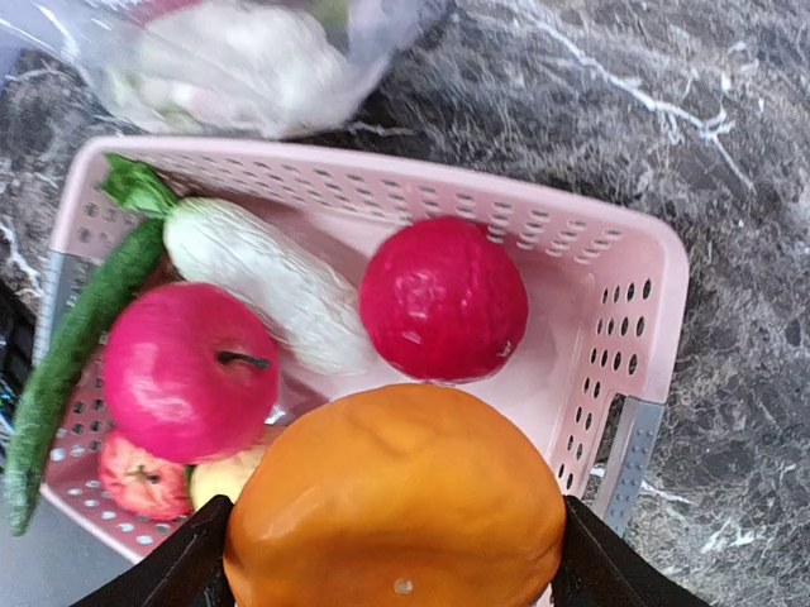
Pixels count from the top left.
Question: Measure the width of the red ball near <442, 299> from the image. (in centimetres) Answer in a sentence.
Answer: A grasp on the red ball near <442, 299> requires a jaw opening of about 6.6 centimetres.

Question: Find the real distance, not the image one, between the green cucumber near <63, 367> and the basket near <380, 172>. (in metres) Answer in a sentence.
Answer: The basket near <380, 172> lies at a distance from the green cucumber near <63, 367> of about 0.183 metres.

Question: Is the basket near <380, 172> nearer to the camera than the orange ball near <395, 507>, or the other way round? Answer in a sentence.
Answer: Of the two, the orange ball near <395, 507> and the basket near <380, 172>, the one nearest the camera is the orange ball.

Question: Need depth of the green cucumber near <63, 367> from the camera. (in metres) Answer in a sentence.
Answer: In this image, the depth of the green cucumber near <63, 367> is roughly 0.175 metres.

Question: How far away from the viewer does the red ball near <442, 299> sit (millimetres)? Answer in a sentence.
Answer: The camera is separated from the red ball near <442, 299> by 158 millimetres.

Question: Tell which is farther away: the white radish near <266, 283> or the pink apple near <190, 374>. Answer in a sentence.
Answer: As for the white radish near <266, 283> and the pink apple near <190, 374>, the farther away is the white radish.

